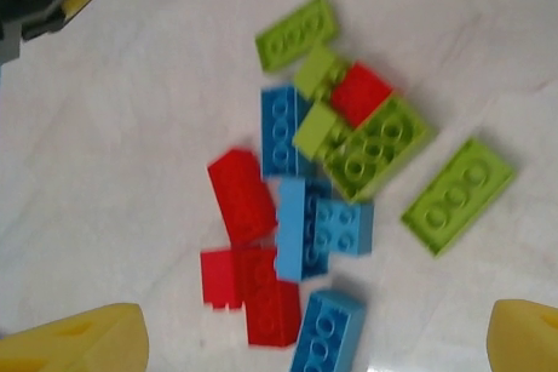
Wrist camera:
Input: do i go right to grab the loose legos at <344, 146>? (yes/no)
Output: yes
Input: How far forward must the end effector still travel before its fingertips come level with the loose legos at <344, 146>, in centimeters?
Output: 19.5
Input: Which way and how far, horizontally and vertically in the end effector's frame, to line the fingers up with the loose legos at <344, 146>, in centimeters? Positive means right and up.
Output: (2.0, -5.6)
